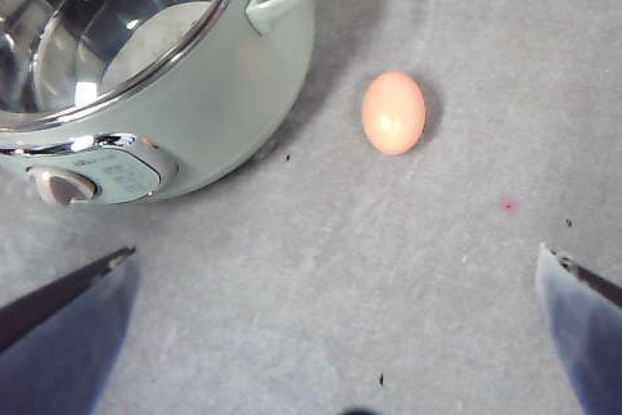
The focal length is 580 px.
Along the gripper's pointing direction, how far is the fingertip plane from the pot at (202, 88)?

approx. 20.0 centimetres

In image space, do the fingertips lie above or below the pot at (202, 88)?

below

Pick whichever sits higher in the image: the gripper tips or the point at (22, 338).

the gripper tips

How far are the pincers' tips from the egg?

approx. 24.6 centimetres

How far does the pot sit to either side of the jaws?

left: 8.3 centimetres

